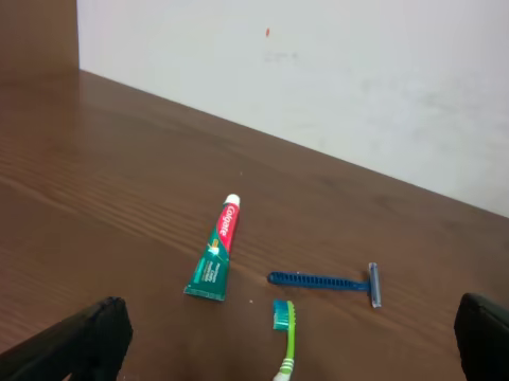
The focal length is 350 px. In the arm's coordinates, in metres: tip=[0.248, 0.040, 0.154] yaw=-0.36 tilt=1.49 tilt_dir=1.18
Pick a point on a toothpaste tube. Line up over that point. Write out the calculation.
Toothpaste tube: at (205, 286)
Spot straight below the gripper: below the image
Gap right in the image ≈ -0.025 m
Gap up in the image ≈ 0.147 m
Image right, in the arm's axes = (cos(yaw), sin(yaw)) = (cos(-0.36), sin(-0.36)) = (0.936, -0.352)
Image up, in the arm's axes = (-sin(yaw), cos(yaw)) = (0.352, 0.936)
Move = gap right × image right + gap up × image up = -0.025 × (0.936, -0.352) + 0.147 × (0.352, 0.936) = (0.028, 0.146) m
Goal = tip + move = (0.248, 0.040) + (0.028, 0.146) = (0.276, 0.186) m
Length of the move = √(0.028² + 0.146²) = 0.149 m
Lined up to begin with (within 0.02 m)? 0.149 ≥ 0.02, so no
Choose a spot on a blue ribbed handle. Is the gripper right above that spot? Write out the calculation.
Blue ribbed handle: at (297, 279)
Spot straight below the gripper: below the image
Gap right in the image ≈ 0.059 m
Gap up in the image ≈ 0.178 m
Image right, in the arm's axes = (cos(yaw), sin(yaw)) = (cos(-0.36), sin(-0.36)) = (0.936, -0.352)
Image up, in the arm's axes = (-sin(yaw), cos(yaw)) = (0.352, 0.936)
Move = gap right × image right + gap up × image up = 0.059 × (0.936, -0.352) + 0.178 × (0.352, 0.936) = (0.118, 0.146) m
Goal = tip + move = (0.248, 0.040) + (0.118, 0.146) = (0.366, 0.186) m
Length of the move = √(0.118² + 0.146²) = 0.188 m
Lined up (within 0.02 m)? 0.188 ≥ 0.02, so no
